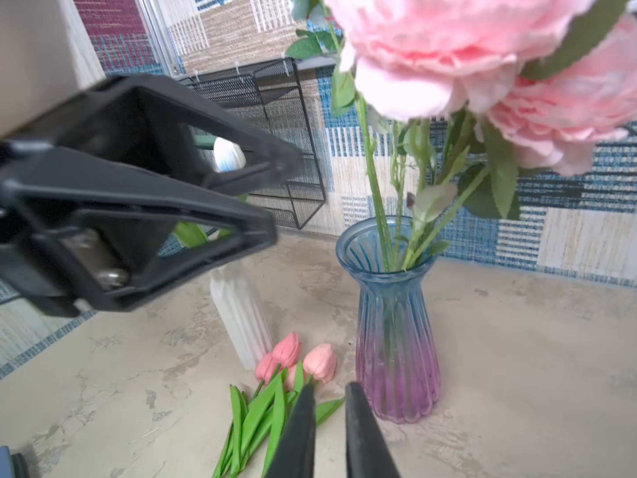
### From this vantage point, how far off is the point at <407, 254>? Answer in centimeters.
That's 28.2 cm.

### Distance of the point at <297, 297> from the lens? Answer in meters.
Its depth is about 0.606 m.

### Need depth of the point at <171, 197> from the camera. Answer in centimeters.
Depth: 11.8 cm.

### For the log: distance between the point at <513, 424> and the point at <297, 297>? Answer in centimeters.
Close to 38.7 cm.

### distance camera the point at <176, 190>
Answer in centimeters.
Its depth is about 12.1 cm.

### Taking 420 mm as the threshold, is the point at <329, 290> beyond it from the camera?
yes

